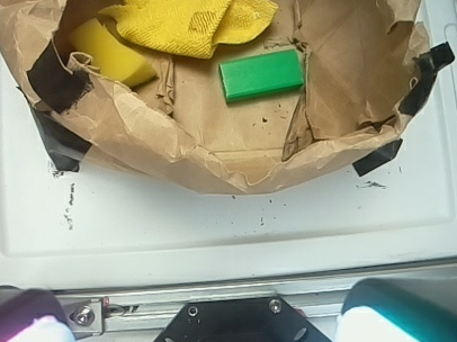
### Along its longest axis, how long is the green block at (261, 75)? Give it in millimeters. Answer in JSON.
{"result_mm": 63}

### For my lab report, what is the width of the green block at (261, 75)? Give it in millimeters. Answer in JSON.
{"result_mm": 32}

